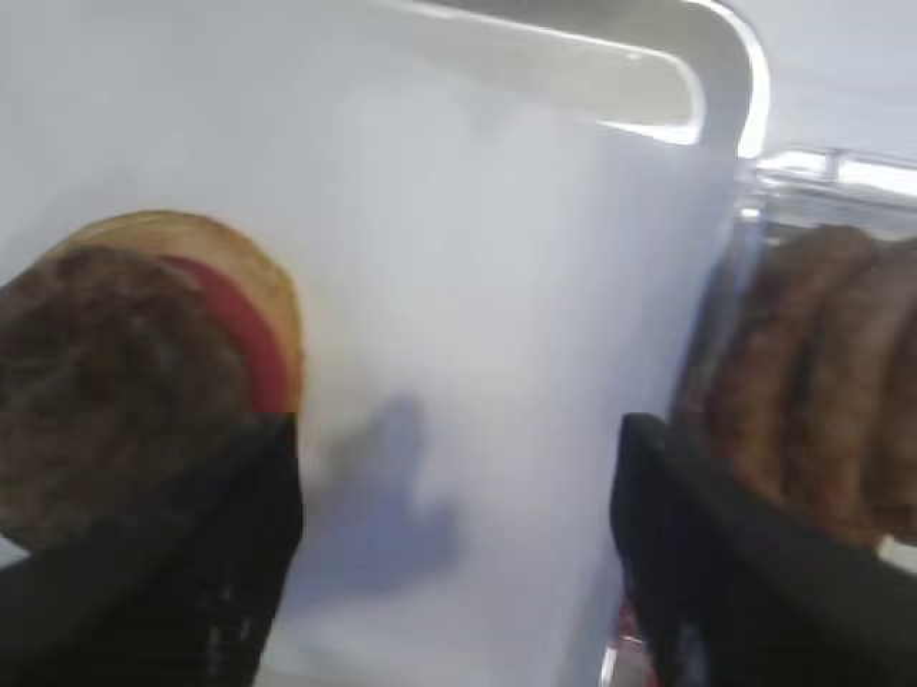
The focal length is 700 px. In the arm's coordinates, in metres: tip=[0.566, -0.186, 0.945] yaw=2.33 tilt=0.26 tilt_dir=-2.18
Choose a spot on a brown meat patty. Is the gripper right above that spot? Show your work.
Brown meat patty: pixel (122, 379)
Spot straight below the gripper: (476, 355)
Gap right in the picture ≈ -0.098 m
Gap up in the picture ≈ -0.002 m
Picture right, in the arm's axes = (cos(yaw), sin(yaw)) = (cos(2.33), sin(2.33)) = (-0.688, 0.725)
Picture up, in the arm's axes = (-sin(yaw), cos(yaw)) = (-0.725, -0.688)
Move = gap right * picture right + gap up * picture up = -0.098 * (-0.688, 0.725) + (-0.002) * (-0.725, -0.688) = (0.069, -0.070) m
New position = tip + move = (0.566, -0.186) + (0.069, -0.070) = (0.635, -0.256) m
Length of the move = sqrt(0.069^2 + (-0.070)^2) = 0.098 m
Lined up (within 0.02 m)? 0.098 >= 0.02, so no
